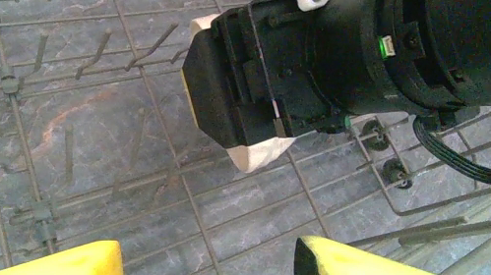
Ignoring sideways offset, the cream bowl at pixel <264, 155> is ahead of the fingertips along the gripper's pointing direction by 4.4 inches.
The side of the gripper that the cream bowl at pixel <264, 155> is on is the right.
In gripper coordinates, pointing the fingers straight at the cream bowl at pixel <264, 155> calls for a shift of 1.2 inches to the right and 1.6 inches down.
